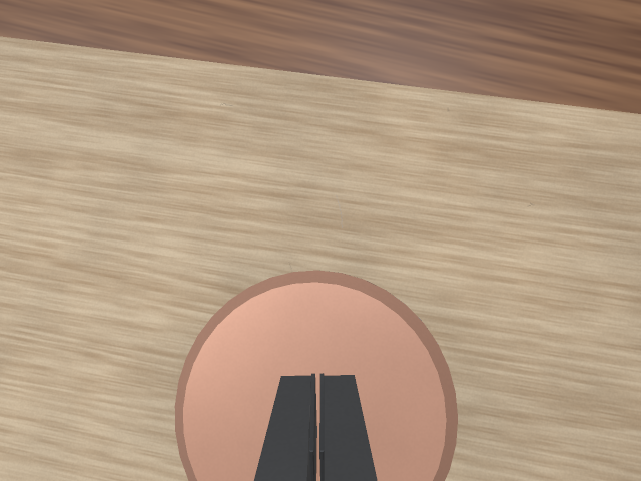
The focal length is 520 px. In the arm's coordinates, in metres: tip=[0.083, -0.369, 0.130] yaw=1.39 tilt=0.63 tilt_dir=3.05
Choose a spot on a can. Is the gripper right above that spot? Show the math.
Can: pixel (306, 343)
Going straight down, the gripper lands at: (328, 383)
Offset right in the picture ≈ -0.006 m
Offset up in the picture ≈ 0.012 m
Picture right, in the arm's axes = (cos(yaw), sin(yaw)) = (cos(1.39), sin(1.39)) = (0.180, 0.984)
Picture up, in the arm's axes = (-sin(yaw), cos(yaw)) = (-0.984, 0.180)
Move = offset right × picture right + offset up × picture up = -0.006 × (0.180, 0.984) + 0.012 × (-0.984, 0.180) = (-0.013, -0.004) m
Goal = tip + move = (0.083, -0.369) + (-0.013, -0.004) = (0.070, -0.373) m
Distance to move = √((-0.013)² + (-0.004)²) = 0.014 m
Lined up (within 0.02 m)? 0.014 < 0.02, so yes
